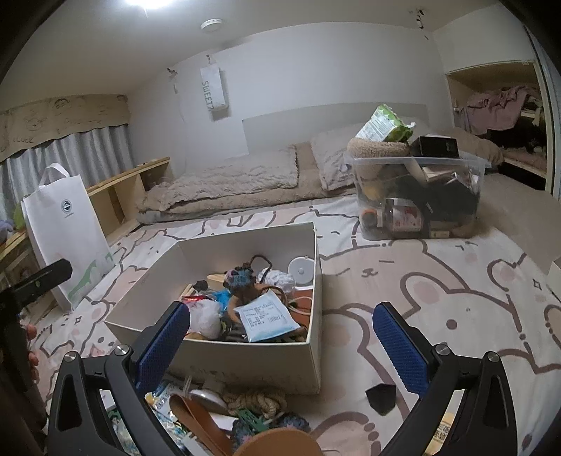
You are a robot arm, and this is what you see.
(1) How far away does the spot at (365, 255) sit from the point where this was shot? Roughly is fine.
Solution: 453 mm
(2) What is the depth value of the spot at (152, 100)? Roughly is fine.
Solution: 1037 mm
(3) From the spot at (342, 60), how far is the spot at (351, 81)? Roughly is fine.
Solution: 143 mm
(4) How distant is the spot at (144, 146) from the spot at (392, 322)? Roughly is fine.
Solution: 1685 mm
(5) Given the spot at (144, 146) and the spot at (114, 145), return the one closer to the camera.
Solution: the spot at (114, 145)
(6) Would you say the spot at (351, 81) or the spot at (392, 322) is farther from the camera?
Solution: the spot at (351, 81)
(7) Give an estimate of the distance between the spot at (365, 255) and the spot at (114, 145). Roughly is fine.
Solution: 1609 mm
